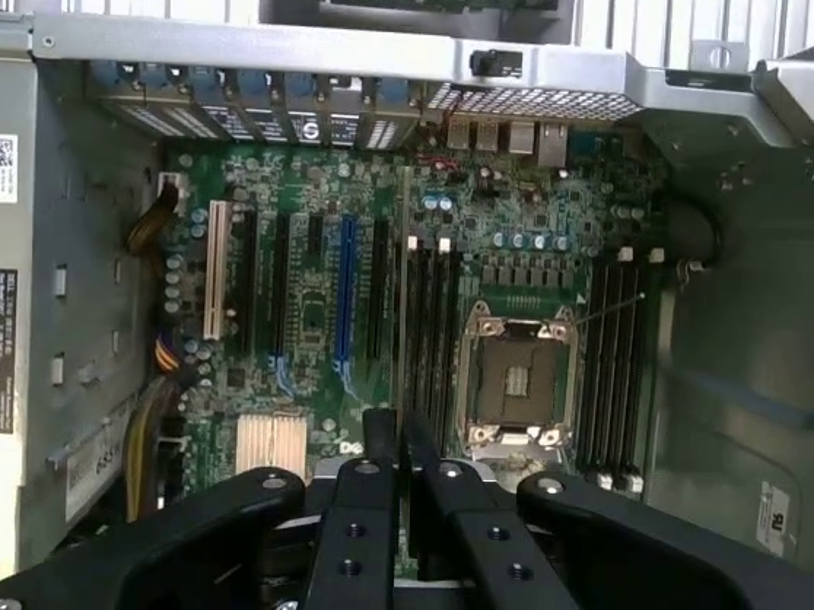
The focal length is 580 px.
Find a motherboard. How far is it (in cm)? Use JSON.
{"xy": [384, 285], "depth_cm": 36.8}
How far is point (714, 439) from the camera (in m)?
0.322
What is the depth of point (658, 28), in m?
0.389
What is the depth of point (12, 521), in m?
0.224
